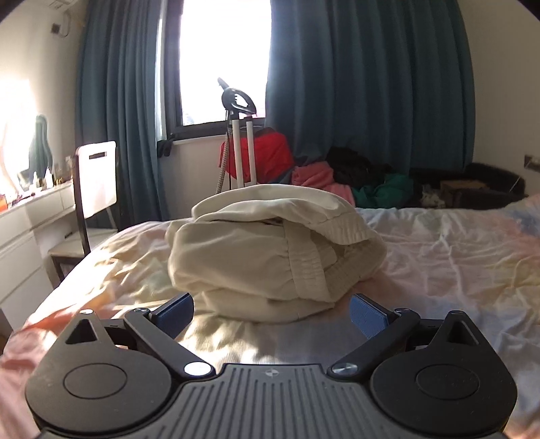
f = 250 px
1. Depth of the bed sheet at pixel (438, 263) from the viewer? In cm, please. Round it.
42 cm.
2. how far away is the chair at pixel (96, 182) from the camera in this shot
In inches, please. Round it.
40 in.
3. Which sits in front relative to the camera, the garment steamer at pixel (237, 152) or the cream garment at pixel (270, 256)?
The cream garment.
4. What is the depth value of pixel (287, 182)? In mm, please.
1422 mm.
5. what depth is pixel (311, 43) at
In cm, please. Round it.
123 cm.
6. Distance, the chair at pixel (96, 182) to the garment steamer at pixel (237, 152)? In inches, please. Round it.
29 in.
